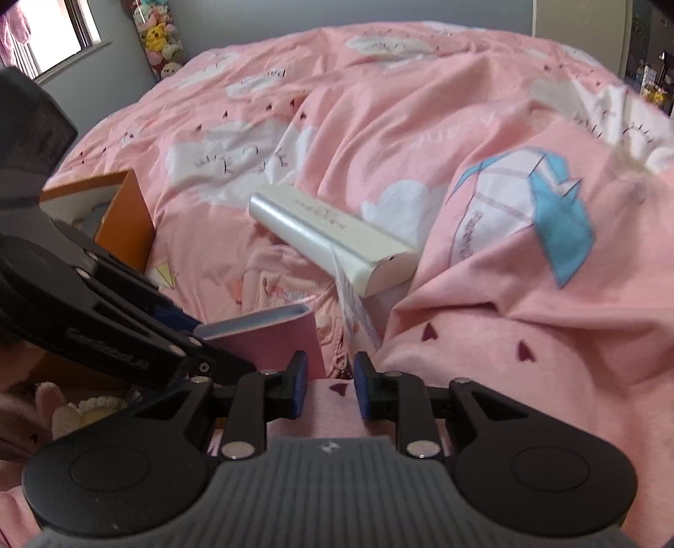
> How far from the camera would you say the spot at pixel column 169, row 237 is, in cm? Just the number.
32.3
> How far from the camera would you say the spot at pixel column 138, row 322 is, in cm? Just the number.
10.7
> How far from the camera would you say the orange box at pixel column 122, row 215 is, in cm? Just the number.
27.3
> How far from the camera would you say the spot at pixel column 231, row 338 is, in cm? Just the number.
15.8
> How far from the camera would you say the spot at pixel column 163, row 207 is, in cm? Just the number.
35.6
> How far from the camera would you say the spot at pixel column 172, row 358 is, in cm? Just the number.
10.2
